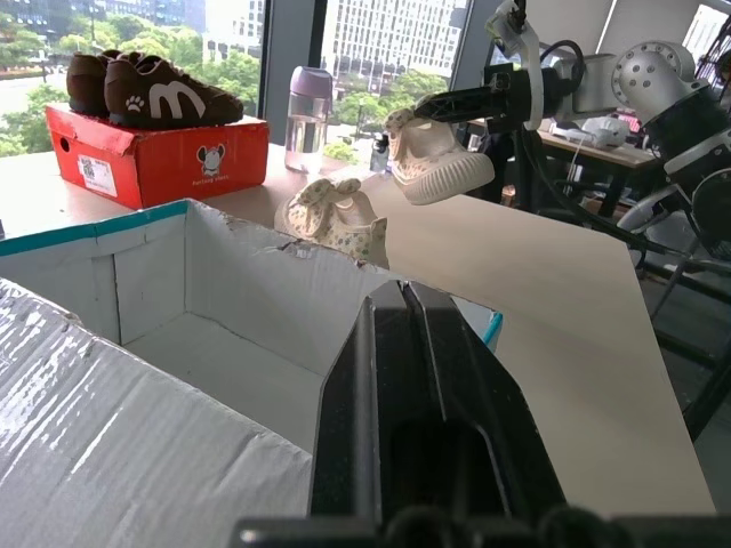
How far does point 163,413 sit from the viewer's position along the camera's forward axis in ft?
0.495

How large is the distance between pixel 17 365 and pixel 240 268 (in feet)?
0.532

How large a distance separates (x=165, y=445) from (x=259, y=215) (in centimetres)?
44.4

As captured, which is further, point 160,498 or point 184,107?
point 184,107

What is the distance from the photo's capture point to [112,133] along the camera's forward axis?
0.473 m

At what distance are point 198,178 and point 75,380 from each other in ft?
1.428

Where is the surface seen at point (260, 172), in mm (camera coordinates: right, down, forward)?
(-151, -149, 651)

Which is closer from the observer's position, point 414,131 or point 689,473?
point 689,473

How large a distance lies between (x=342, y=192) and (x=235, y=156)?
0.263 meters

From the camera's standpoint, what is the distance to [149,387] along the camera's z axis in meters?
0.157

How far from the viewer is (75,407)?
0.507 feet

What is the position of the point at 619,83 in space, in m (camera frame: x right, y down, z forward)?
(0.226, -0.172, 0.397)

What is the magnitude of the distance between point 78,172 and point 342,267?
1.388 ft

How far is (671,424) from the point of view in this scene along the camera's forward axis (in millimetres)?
355

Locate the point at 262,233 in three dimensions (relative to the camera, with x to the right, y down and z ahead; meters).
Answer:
(-0.069, -0.028, 0.300)

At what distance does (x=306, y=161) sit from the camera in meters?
0.751

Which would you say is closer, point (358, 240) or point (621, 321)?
point (358, 240)

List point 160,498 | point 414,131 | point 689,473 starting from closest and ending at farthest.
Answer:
1. point 160,498
2. point 689,473
3. point 414,131

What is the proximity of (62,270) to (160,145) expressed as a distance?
10.97 inches

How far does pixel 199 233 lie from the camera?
0.320 metres

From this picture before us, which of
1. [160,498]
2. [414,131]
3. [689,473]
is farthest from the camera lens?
[414,131]

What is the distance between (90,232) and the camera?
0.265m

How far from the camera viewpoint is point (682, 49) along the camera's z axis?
15.03 inches
